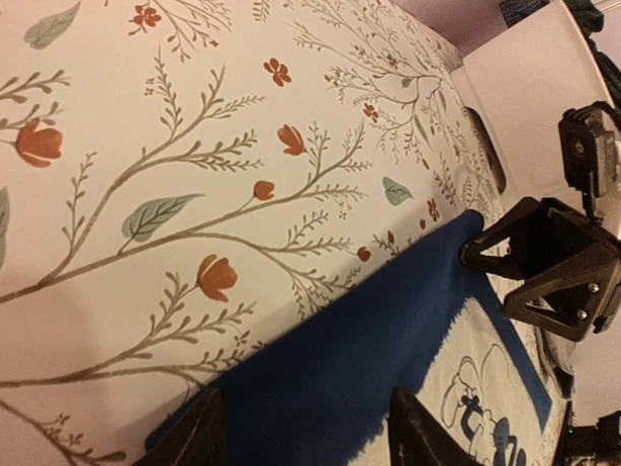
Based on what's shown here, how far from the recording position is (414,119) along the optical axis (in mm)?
254

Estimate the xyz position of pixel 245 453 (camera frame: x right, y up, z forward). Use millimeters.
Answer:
(-21, -71, 94)

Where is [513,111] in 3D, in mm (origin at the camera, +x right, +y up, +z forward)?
(231, 137, 329)

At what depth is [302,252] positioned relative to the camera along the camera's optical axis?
0.467 feet

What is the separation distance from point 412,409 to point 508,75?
1.248 feet

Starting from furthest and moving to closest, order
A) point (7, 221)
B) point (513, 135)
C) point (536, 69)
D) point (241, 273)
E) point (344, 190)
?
point (513, 135), point (536, 69), point (344, 190), point (241, 273), point (7, 221)

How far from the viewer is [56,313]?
7.5 cm

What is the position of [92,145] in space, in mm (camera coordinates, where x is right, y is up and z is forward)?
(-70, 28, 93)

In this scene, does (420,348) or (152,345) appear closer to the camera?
(152,345)

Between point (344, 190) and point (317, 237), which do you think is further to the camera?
point (344, 190)

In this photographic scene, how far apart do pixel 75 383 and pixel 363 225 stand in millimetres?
143

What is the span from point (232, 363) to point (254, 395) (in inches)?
0.52

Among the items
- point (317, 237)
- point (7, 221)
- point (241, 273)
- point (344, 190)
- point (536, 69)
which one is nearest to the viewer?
point (7, 221)

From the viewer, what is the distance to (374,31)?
0.26 m

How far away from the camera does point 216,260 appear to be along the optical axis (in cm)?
11.5

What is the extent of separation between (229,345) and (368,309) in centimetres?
6.6

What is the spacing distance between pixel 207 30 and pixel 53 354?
0.14 metres

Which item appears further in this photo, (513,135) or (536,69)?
(513,135)

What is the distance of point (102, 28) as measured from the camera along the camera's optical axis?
3.96 inches

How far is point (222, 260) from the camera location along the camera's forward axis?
116 millimetres

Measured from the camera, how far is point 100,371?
8.0cm

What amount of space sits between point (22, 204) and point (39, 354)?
42 millimetres

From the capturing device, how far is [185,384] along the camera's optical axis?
0.10 metres
